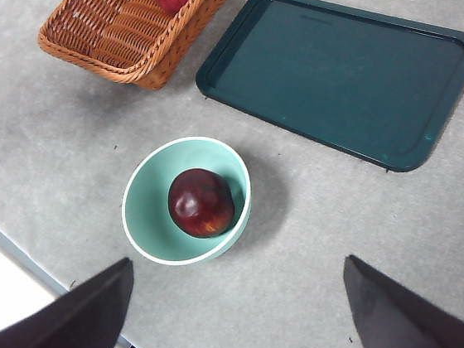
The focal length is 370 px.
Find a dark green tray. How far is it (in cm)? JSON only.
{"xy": [339, 72], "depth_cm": 39.6}
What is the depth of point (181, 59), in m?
0.470
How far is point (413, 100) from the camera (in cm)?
36.0
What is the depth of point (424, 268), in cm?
30.2
